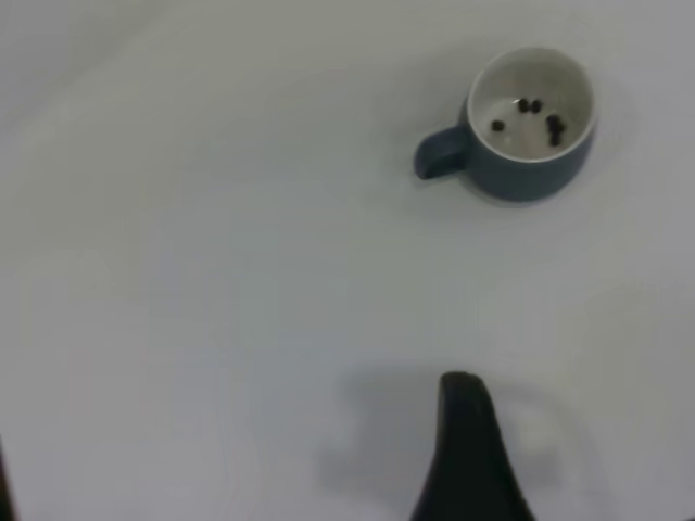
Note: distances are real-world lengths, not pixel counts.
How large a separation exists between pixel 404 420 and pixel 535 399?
0.094 metres

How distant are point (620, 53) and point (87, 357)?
47.4cm

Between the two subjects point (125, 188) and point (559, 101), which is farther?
point (125, 188)

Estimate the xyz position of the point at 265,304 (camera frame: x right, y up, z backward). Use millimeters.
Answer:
(-69, -28, -515)

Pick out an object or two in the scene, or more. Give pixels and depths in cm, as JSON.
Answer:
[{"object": "grey cup", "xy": [531, 125], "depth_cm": 48.5}]

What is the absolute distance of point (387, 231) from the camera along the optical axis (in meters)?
0.510

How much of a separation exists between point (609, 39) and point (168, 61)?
35.3 centimetres

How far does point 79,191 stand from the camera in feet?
1.820

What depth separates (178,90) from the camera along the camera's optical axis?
556 mm

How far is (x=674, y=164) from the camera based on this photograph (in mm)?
486

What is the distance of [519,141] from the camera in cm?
48.6

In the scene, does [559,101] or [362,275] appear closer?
[559,101]

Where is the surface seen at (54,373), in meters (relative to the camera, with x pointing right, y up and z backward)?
(-0.238, -0.084, -0.533)

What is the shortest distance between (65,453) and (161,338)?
4.52 inches

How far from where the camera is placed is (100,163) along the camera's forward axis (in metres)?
0.556

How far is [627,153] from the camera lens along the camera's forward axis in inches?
19.40

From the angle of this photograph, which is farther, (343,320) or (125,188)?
(125,188)

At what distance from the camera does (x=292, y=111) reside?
1.766 feet
